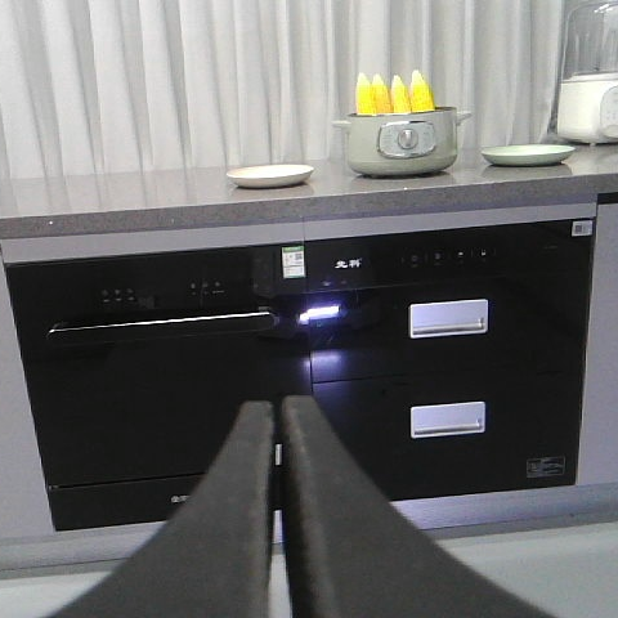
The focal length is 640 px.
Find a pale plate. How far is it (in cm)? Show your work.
Location: (259, 177)
Opposite edges: (231, 179), (310, 173)
Size in pixels = sqrt((310 - 231)^2 + (179 - 173)^2) = 79 px
Actual size ≈ 17.2 cm
Distance = focal length * actual size / size in pixels = 640 * 17.2 / 79 = 139.3 cm
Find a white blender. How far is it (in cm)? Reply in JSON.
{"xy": [605, 90], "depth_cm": 161.6}
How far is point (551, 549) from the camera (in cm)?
142.0
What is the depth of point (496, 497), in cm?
147.4
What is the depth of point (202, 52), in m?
1.747
